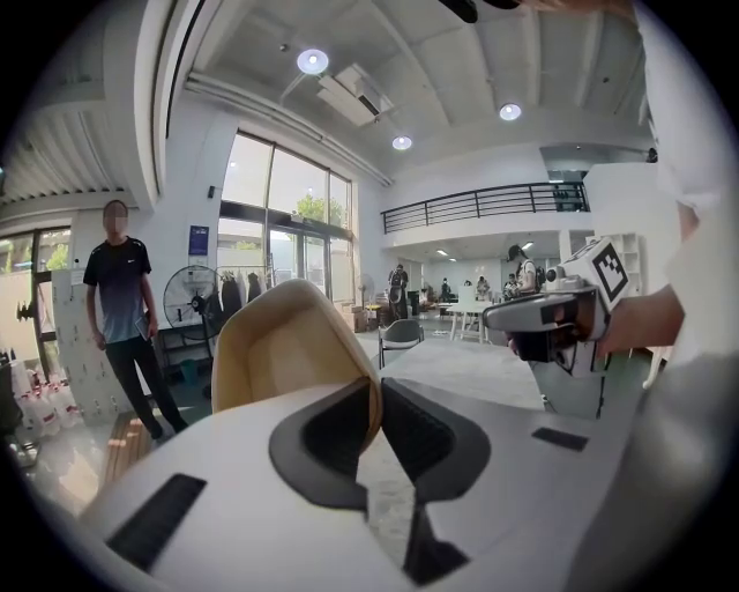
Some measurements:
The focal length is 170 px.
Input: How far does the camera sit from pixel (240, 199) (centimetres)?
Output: 255.4 centimetres
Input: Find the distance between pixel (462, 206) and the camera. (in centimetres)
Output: 427.7 centimetres
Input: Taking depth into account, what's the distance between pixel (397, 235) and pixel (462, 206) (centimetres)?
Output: 214.8 centimetres
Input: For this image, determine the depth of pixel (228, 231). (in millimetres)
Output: 2442 millimetres
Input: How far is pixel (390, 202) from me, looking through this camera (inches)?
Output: 220.5 inches
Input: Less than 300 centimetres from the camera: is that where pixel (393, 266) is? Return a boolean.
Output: false
